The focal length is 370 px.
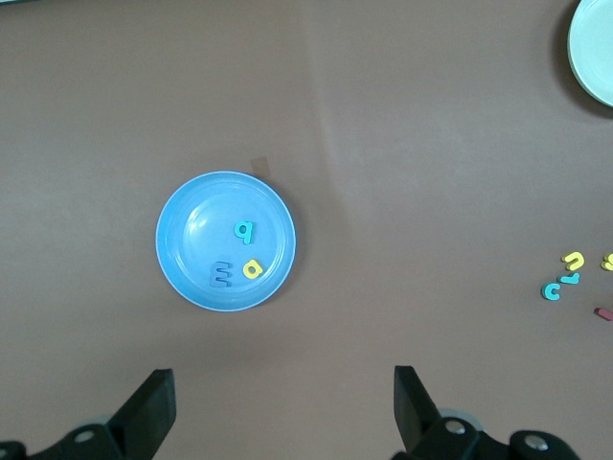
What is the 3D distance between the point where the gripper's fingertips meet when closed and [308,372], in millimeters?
416

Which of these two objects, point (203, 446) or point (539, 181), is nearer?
point (539, 181)

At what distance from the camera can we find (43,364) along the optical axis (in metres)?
0.566

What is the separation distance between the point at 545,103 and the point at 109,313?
28.02 inches

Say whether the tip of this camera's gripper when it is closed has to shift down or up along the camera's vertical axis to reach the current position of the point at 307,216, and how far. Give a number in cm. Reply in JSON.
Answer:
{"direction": "up", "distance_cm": 8.9}

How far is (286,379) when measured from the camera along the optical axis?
0.556 meters

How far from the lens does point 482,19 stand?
0.523 meters

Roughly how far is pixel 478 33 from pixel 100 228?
0.621 m

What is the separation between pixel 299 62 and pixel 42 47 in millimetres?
378

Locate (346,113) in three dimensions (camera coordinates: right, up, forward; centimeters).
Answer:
(5.3, 17.4, 53.4)

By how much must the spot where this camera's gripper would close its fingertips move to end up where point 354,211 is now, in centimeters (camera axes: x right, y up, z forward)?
(7.6, 9.6, 37.6)

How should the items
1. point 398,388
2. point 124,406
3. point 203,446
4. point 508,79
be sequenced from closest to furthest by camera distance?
point 124,406 → point 398,388 → point 508,79 → point 203,446

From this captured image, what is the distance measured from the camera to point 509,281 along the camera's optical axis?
1.770ft

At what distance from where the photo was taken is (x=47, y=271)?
1.829 feet

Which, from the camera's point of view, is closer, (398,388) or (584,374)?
(398,388)

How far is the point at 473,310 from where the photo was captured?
54.3cm

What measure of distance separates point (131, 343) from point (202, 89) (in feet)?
1.292

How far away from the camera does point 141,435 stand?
120mm

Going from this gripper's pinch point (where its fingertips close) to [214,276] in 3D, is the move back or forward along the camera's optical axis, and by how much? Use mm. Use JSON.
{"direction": "forward", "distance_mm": 378}

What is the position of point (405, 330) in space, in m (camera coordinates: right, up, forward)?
(0.142, -0.142, 0.547)

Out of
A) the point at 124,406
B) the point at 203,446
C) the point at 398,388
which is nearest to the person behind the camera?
the point at 124,406

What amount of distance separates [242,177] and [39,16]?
38.2cm

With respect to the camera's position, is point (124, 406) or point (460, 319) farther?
point (460, 319)

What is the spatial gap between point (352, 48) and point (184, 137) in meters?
0.276

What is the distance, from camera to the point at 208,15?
53.1 centimetres

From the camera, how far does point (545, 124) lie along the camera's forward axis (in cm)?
52.8

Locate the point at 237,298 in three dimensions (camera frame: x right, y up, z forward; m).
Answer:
(-0.105, -0.093, 0.538)
